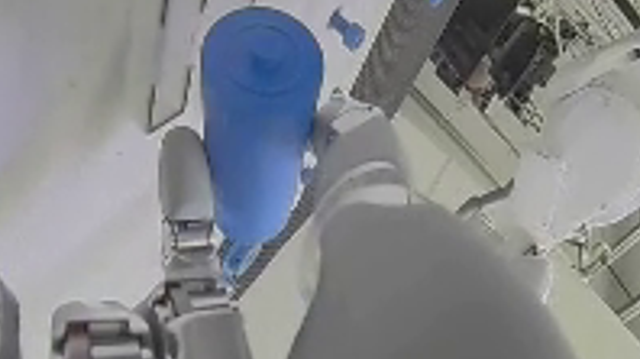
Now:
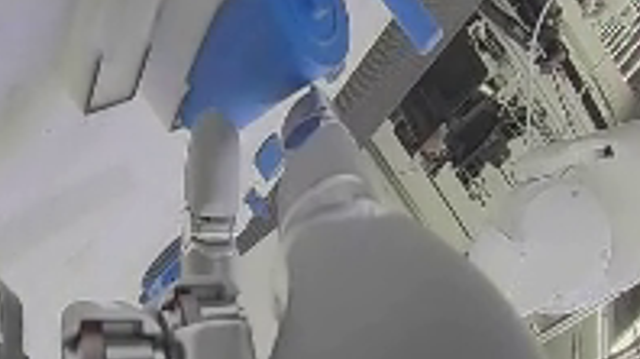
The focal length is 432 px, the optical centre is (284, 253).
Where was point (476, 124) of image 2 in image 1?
[518, 48]
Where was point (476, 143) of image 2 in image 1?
[521, 68]
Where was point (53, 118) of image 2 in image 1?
[122, 141]
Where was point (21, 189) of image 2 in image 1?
[101, 205]
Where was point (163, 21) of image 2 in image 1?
[199, 43]
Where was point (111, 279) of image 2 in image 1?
hidden
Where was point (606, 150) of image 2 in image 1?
[635, 52]
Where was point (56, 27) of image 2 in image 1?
[114, 70]
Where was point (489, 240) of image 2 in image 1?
[530, 166]
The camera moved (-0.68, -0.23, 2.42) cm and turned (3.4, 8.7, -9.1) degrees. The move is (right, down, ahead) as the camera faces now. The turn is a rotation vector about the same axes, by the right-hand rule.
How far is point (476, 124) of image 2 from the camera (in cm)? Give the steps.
In image 1: (518, 48)
Lens distortion: too large to triangulate
Depth ≈ 166.4 cm
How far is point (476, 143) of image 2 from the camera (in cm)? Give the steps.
In image 1: (521, 68)
Lens distortion: too large to triangulate
Depth ≈ 166.4 cm
